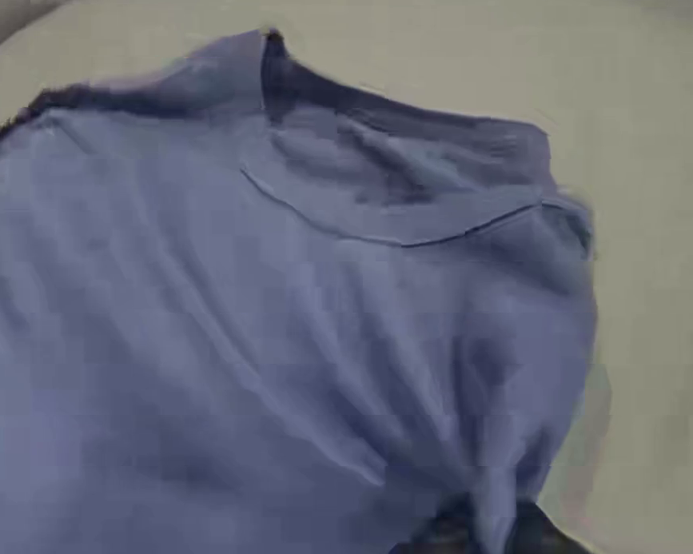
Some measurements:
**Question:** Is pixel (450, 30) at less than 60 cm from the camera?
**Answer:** yes

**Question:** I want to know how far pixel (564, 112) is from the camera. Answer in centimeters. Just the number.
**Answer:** 23.6

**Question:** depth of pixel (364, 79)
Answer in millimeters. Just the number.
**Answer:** 261

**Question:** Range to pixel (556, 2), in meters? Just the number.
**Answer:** 0.356

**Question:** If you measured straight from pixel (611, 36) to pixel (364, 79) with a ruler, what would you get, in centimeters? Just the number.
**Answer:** 23.4

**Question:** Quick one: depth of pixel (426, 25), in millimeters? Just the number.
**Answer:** 309

